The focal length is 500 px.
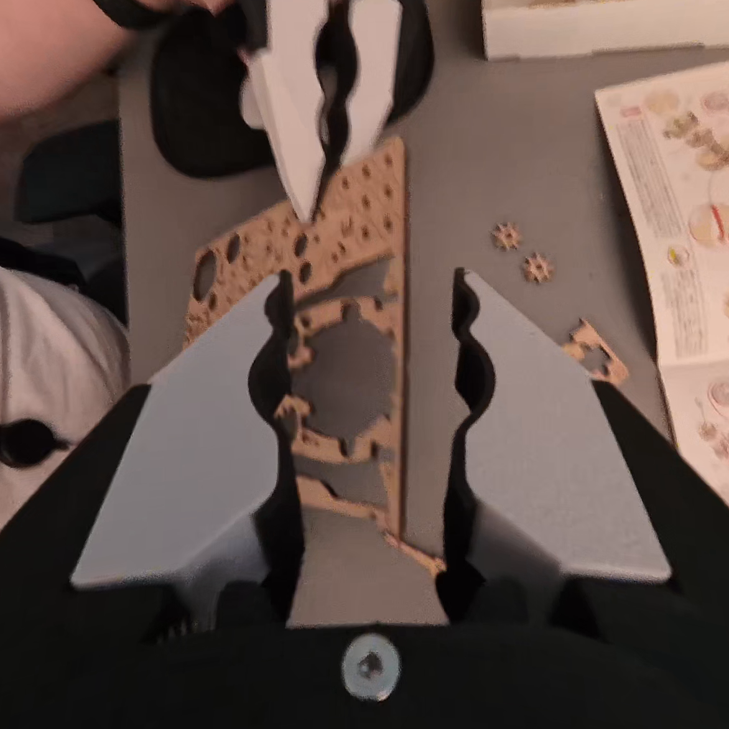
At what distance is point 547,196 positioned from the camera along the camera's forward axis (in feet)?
0.830

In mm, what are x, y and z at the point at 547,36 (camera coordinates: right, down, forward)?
(97, -174, 246)

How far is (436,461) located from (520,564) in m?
0.186

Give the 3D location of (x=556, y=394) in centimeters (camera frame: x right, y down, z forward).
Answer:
(3.5, 0.5, 9.0)

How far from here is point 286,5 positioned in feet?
0.582

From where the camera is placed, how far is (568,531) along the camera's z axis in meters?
0.069

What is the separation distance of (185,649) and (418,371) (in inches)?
8.39

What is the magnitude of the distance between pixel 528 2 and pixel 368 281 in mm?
188

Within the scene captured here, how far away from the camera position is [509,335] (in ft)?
0.342

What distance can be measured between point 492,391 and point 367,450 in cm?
8.8

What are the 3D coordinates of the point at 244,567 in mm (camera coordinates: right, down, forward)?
(-16, 27, 73)

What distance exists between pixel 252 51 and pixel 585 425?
0.178 m

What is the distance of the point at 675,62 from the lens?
9.52 inches

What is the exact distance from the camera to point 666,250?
21.8 centimetres

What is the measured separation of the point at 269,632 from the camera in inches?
2.23

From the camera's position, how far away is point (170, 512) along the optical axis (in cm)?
7.3

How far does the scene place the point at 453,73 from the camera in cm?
27.6
